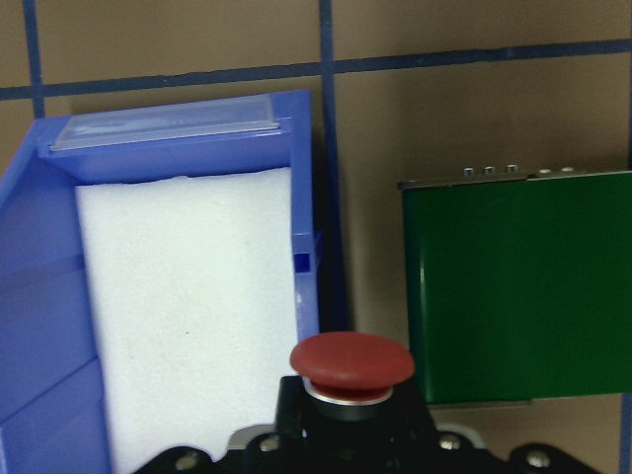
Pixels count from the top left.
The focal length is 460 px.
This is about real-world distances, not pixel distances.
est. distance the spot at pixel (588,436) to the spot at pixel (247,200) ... 349 mm
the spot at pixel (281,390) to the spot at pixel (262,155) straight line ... 219 mm
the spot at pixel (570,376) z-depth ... 311 mm
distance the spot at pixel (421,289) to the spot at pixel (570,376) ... 118 mm
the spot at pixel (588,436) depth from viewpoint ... 389 mm
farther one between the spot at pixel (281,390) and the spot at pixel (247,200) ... the spot at pixel (247,200)
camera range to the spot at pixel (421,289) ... 308 mm
